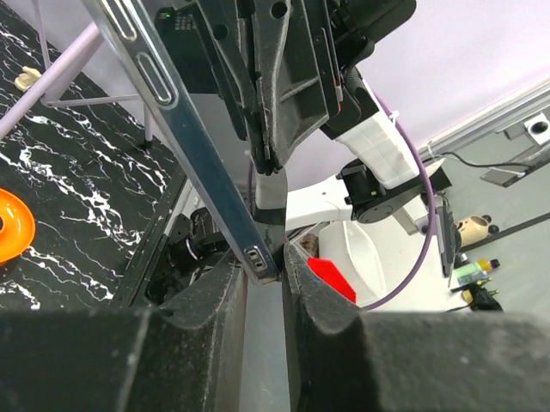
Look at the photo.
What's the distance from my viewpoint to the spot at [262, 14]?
approx. 16.4 cm
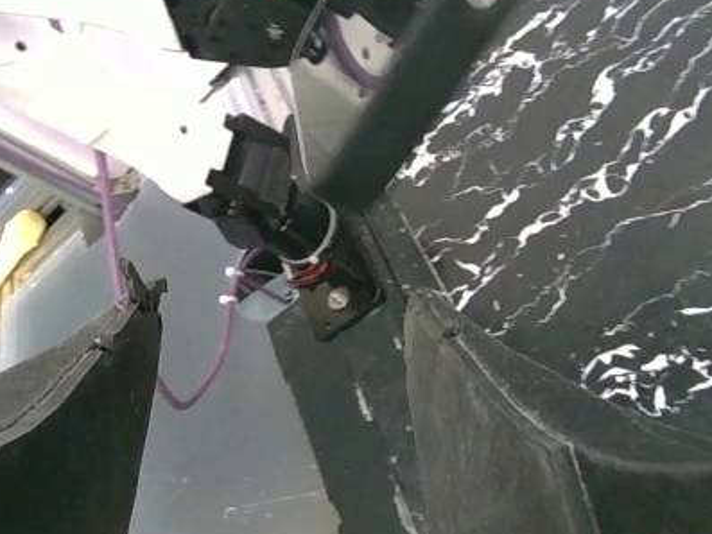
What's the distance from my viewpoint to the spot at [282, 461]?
approx. 55.9 cm
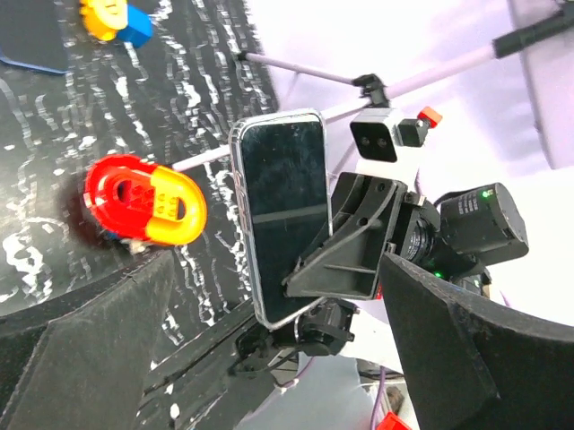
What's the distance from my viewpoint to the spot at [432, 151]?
approx. 65.7 cm
